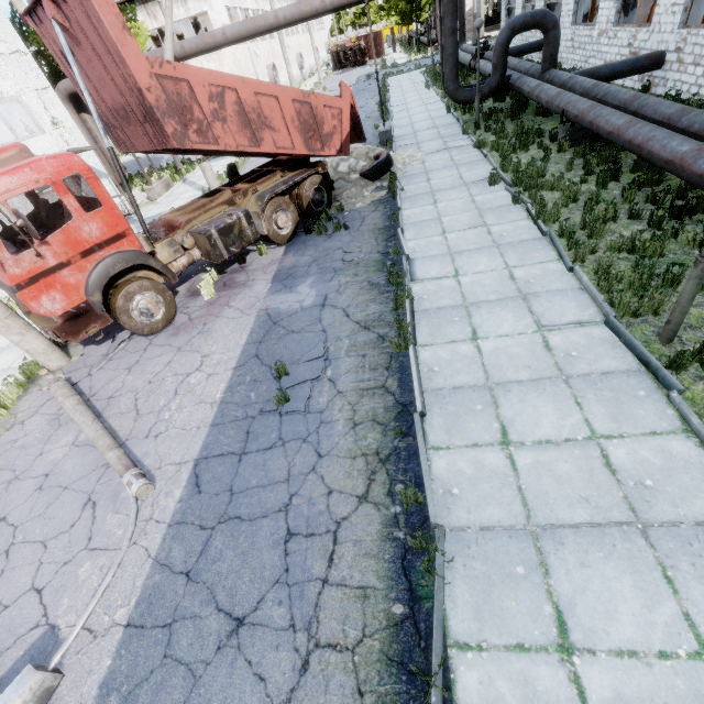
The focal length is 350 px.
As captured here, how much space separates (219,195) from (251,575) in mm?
9319

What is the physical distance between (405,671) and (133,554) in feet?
11.5

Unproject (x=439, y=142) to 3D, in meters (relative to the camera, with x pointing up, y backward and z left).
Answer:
(8.70, -14.62, -3.63)

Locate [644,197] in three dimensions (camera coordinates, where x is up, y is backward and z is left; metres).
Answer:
(3.49, -7.94, -6.59)

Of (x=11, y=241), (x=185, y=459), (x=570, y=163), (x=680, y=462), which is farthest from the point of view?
(x=570, y=163)

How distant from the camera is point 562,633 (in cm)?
306

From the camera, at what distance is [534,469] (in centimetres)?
412

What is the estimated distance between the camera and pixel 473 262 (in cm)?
757

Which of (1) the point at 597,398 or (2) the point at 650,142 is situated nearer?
(1) the point at 597,398

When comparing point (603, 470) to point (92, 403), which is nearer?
point (603, 470)

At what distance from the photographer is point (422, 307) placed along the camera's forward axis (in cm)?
682

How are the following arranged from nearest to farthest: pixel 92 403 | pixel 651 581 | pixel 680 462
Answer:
pixel 651 581 < pixel 680 462 < pixel 92 403

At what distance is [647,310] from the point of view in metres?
5.46

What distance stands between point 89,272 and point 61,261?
0.47 meters

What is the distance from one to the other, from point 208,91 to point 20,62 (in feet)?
43.1

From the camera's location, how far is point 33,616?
13.7ft

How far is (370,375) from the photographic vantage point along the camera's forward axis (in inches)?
229

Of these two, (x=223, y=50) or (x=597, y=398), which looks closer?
(x=597, y=398)

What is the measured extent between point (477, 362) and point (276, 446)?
3329 mm

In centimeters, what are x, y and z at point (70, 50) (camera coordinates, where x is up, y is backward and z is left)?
(612, -713, 570)

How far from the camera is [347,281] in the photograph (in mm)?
8172

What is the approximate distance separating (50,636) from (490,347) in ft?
22.1

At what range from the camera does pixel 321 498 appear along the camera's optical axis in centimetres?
445
